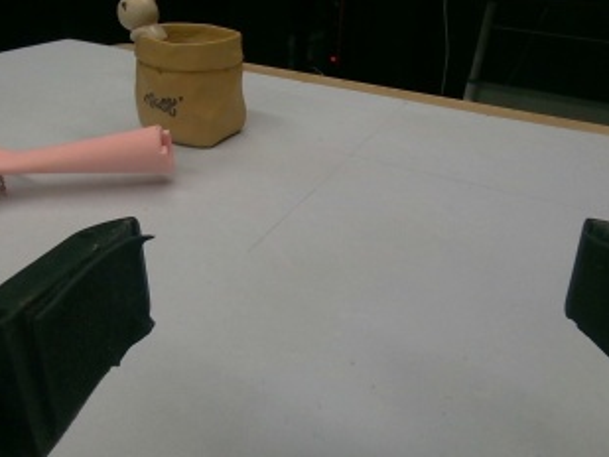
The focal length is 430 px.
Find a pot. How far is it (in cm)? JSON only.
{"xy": [190, 85], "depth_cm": 29.9}
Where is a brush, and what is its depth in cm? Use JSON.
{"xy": [71, 156], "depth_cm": 25.4}
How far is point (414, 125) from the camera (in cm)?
38.1
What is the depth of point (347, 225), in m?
0.246
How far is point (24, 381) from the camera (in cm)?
5.7
